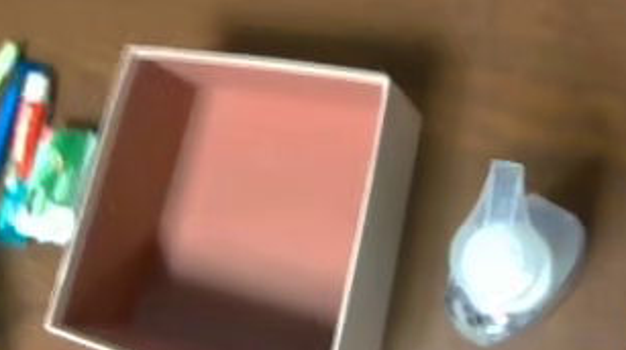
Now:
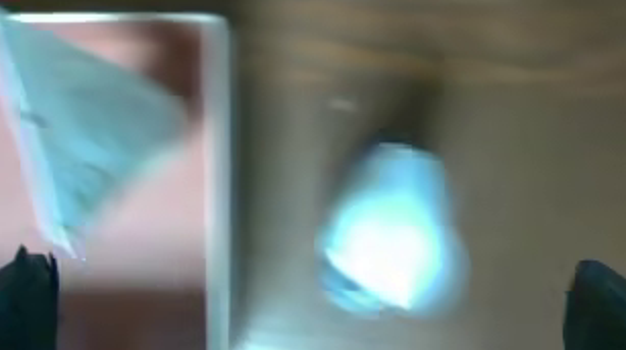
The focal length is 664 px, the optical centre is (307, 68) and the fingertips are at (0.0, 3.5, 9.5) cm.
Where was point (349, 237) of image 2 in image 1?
[470, 261]
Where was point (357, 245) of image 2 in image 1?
[475, 267]
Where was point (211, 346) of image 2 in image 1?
out of view
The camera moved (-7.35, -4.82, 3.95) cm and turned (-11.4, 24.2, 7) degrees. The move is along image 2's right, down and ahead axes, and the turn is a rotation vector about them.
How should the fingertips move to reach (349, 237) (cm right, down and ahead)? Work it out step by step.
In image 1: (470, 261)
Lens distortion: small
Without the rotation = (470, 261) rotated by (11.4, -24.2, -7) degrees = (197, 117)
Shift in x = 197 − 349 = -152 px
Pixels from centre = 197 − 307 = -110 px
Depth = (focal length × move right − pixels from centre × move ahead) ÷ shift = (664 × (-7.35) − (-110) × 3.95) ÷ (-152) = (-4880.4 − (-434.5)) ÷ (-152) = -4445.9 ÷ (-152) = 29.2 cm
Right of the camera = (x − centre x) × depth ÷ focal length = (349 − 307) × 29.2 ÷ 664 = 1.8 cm
Down from the camera = (y − centre y) × depth ÷ focal length = (237 − 68) × 29.2 ÷ 664 = 7.4 cm
Offset = (right, down, depth) − fingertips = (1.8, 7.4, 29.2) − (0.0, 3.5, 9.5) = (1.8, 3.9, 19.7) cm
Between the fingers? no
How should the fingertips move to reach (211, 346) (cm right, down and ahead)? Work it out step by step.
In image 1: out of view, so can't triangulate
Depth by eye ≈ 31.1 cm
Right of the camera ≈ -4.6 cm
Down from the camera ≈ 13.2 cm
Offset = (right, down, depth) − fingertips = (-4.6, 13.2, 31.1) − (0.0, 3.5, 9.5) = (-4.6, 9.7, 21.6) cm
Between the fingers? no
